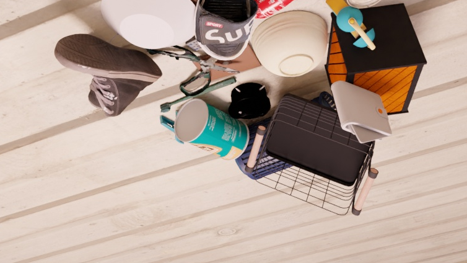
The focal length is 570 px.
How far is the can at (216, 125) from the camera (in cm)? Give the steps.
Edge pixels: (177, 111), (245, 148)
Real size across the view ~ 17.5 cm
Size in the image = sqrt((245 - 177)**2 + (148 - 111)**2) = 77 px
Depth = focal length * real size / size in the image = 570 * 17.5 / 77 = 129.5 cm
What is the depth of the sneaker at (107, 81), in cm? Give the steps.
Edge pixels: (63, 37), (126, 107)
Real size across the view ~ 17.1 cm
Size in the image = sqrt((126 - 63)**2 + (107 - 37)**2) = 94 px
Depth = focal length * real size / size in the image = 570 * 17.1 / 94 = 103.7 cm
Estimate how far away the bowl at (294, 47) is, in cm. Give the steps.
Edge pixels: (250, 42), (328, 42)
Real size across the view ~ 14.9 cm
Size in the image = 328 - 250 = 78 px
Depth = focal length * real size / size in the image = 570 * 14.9 / 78 = 108.9 cm
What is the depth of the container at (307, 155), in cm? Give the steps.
Edge pixels: (256, 127), (374, 181)
Real size across the view ~ 26.3 cm
Size in the image = sqrt((374 - 256)**2 + (181 - 127)**2) = 130 px
Depth = focal length * real size / size in the image = 570 * 26.3 / 130 = 115.3 cm
